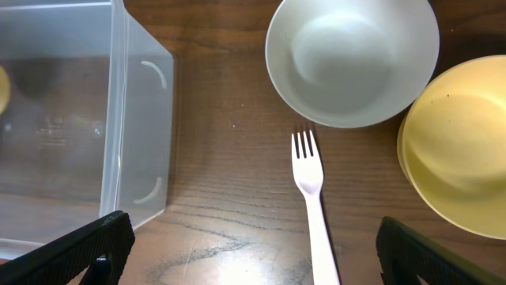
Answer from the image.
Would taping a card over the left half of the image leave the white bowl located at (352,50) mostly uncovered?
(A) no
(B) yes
B
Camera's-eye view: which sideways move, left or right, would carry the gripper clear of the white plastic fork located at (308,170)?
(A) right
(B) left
B
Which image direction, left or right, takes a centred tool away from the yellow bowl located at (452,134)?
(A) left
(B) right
A
